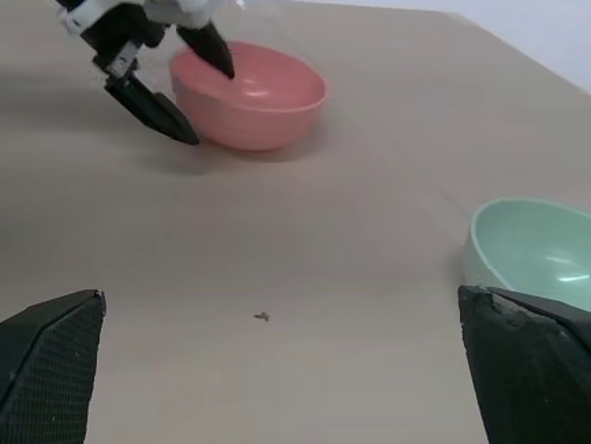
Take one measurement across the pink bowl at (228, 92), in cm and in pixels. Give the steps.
True size ≈ 11.6 cm
Opposite edges: (171, 78), (317, 114)
Size in pixels = √((317 − 171)² + (114 − 78)²) = 150 px
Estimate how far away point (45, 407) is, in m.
0.072
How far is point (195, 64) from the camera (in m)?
0.455
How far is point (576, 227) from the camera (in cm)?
36.3
